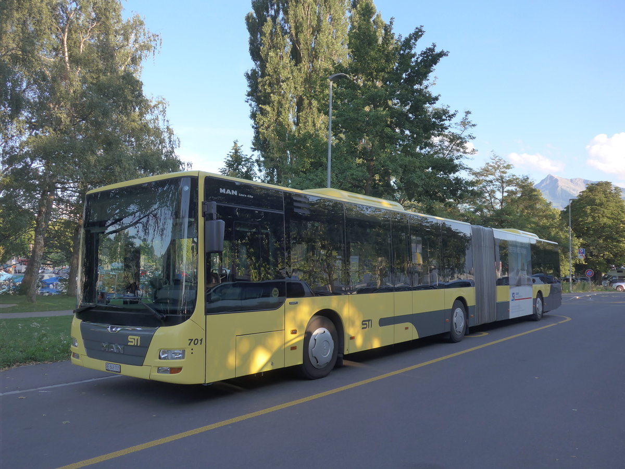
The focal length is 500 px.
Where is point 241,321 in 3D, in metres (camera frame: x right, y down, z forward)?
(-0.94, 1.15, 6.68)

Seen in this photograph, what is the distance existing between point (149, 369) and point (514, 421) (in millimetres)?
4350

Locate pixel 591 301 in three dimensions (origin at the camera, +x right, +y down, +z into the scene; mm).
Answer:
(17240, 4161, 31047)

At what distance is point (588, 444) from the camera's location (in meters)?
5.00

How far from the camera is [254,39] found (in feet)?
119

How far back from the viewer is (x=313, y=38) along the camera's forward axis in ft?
109

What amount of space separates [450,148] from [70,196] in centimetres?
2281

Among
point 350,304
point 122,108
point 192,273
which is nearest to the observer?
point 192,273

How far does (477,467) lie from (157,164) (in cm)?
2650

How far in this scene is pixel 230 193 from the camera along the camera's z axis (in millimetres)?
6824

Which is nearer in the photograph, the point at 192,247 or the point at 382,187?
the point at 192,247

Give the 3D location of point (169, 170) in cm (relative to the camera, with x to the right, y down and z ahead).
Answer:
(-825, -368, 2903)

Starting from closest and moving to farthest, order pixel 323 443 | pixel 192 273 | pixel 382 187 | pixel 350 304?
pixel 323 443 → pixel 192 273 → pixel 350 304 → pixel 382 187

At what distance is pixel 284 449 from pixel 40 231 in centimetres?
2656

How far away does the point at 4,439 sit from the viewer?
5.12 meters

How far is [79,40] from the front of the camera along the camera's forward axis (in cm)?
2867

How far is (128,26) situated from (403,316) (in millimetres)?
29819

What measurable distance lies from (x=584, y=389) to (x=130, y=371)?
638 cm

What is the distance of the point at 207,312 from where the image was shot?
6238 millimetres

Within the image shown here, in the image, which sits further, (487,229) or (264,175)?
(264,175)

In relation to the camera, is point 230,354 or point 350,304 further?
point 350,304

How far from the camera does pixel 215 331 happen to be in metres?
6.32

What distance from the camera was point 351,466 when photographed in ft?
14.4
